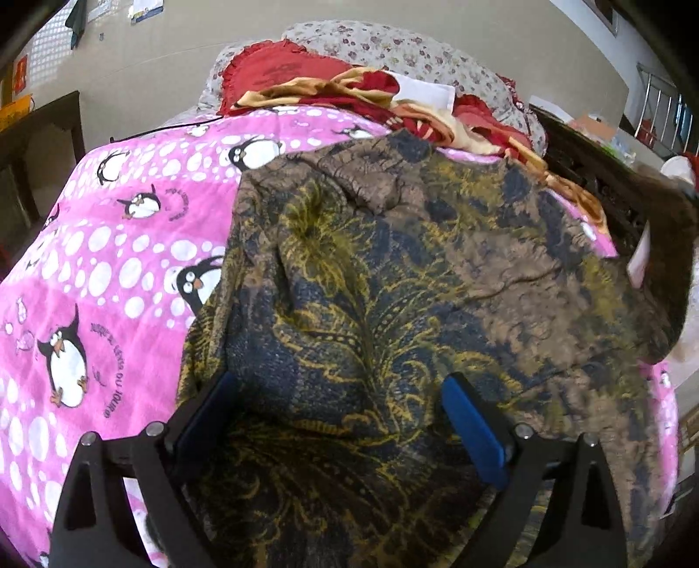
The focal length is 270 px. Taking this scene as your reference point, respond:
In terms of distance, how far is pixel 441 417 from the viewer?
111 millimetres

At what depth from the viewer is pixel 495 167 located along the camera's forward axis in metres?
0.23

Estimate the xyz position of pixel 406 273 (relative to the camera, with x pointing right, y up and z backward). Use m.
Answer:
(0.043, 0.016, -0.164)

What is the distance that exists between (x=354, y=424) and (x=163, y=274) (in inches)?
5.26

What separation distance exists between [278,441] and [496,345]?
12.8cm

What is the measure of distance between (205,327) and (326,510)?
0.10 meters

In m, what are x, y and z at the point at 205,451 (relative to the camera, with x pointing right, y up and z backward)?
(-0.047, -0.054, -0.075)

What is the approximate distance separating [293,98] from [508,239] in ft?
0.97

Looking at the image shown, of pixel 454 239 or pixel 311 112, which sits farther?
pixel 311 112

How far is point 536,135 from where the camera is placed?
0.72 m

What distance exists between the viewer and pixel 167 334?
4.62 inches

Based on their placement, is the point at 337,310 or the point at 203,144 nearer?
the point at 337,310

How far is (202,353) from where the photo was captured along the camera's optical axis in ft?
0.36

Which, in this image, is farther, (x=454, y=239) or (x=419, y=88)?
(x=419, y=88)

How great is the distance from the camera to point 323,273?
0.439 ft

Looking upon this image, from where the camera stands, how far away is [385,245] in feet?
0.57

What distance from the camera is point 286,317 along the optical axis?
115 millimetres

